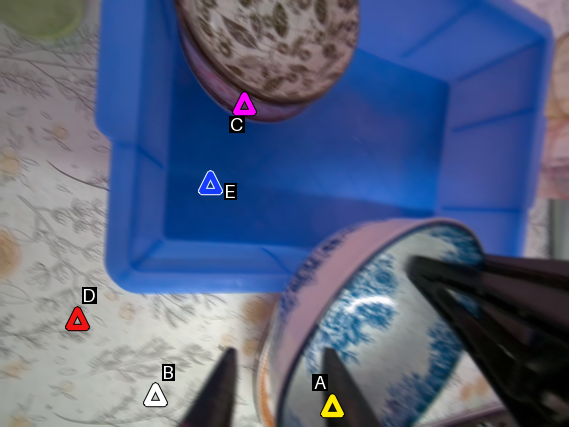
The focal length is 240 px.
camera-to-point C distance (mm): 159
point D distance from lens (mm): 202
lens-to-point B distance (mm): 225
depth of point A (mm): 72
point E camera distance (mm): 229
